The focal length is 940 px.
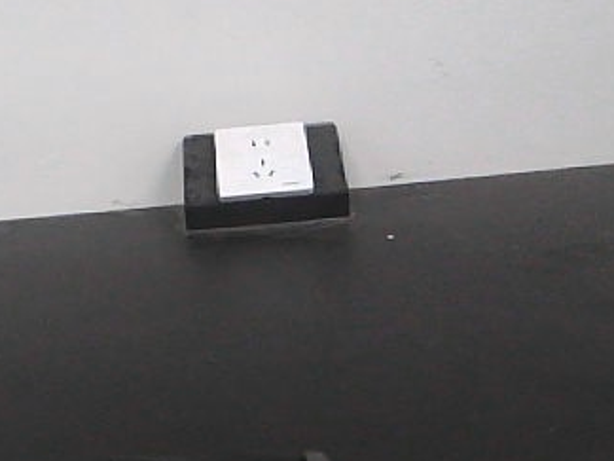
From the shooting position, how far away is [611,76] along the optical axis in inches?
36.65

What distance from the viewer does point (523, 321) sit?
0.62 meters

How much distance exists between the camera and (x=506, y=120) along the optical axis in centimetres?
93.5

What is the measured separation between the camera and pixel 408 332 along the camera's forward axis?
1.992 ft

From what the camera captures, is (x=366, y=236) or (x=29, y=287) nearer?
(x=29, y=287)

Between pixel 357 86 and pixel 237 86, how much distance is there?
0.373 ft

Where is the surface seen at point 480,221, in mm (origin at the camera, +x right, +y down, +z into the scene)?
(145, -7, 817)

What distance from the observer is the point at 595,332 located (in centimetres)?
59.3

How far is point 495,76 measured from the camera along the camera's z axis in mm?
921

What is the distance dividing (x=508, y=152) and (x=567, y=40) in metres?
0.11

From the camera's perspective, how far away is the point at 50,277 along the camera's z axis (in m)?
0.75

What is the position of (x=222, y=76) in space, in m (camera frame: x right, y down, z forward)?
(-0.080, -0.146, 0.895)

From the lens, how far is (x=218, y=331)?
627mm

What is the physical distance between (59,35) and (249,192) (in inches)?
9.24

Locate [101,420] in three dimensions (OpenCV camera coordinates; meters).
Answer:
(-0.116, 0.107, 0.516)

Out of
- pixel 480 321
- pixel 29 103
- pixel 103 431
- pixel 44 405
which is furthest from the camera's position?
pixel 29 103

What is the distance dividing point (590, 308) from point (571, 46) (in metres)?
0.37

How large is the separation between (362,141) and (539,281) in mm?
299

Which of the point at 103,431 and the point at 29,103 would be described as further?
the point at 29,103

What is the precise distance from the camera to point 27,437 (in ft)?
1.65

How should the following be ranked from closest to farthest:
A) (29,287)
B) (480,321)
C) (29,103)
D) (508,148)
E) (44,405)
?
1. (44,405)
2. (480,321)
3. (29,287)
4. (29,103)
5. (508,148)

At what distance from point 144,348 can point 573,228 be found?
0.37 m

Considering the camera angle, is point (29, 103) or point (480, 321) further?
point (29, 103)
